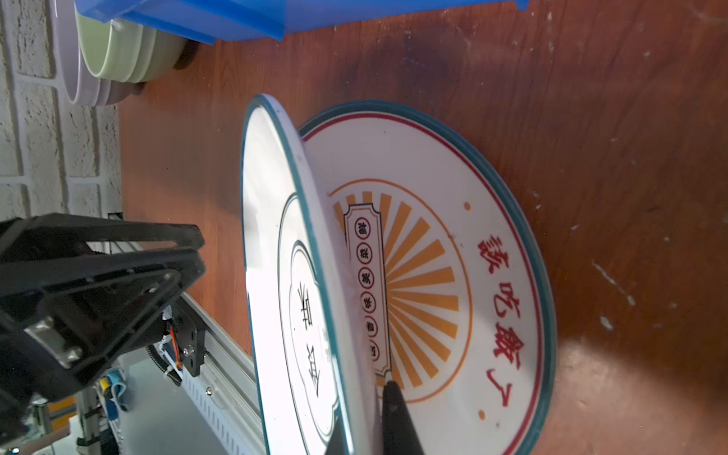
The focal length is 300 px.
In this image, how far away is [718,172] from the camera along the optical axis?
0.093 meters

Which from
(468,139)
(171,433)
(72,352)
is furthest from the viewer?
(171,433)

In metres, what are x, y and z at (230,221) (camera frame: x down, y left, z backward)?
(-0.005, 0.132, -0.304)

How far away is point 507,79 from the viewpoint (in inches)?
5.10

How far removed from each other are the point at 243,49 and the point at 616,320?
30.2cm

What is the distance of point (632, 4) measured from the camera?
0.102 m

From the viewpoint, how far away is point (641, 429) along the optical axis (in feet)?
0.364

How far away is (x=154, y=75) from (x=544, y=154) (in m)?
0.365

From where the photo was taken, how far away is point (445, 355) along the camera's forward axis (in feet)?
0.511

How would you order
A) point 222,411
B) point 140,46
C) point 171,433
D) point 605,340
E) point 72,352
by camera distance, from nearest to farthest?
point 605,340
point 72,352
point 140,46
point 222,411
point 171,433

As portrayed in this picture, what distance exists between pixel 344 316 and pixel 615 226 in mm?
110

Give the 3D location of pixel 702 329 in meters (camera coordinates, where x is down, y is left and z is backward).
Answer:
(0.032, -0.113, -0.098)

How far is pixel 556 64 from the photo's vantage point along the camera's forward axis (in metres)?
0.118

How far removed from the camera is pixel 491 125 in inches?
5.34

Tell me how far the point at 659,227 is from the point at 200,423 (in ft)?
1.605

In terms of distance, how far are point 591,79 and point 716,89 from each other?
0.110ft

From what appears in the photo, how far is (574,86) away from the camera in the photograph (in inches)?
4.50

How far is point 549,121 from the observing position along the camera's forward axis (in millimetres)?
121

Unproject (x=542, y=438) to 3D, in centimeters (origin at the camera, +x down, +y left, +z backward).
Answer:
(8.9, -8.0, -13.4)

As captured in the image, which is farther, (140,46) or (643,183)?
(140,46)

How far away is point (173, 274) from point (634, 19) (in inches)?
10.76

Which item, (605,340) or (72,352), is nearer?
(605,340)

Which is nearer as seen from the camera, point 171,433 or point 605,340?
point 605,340
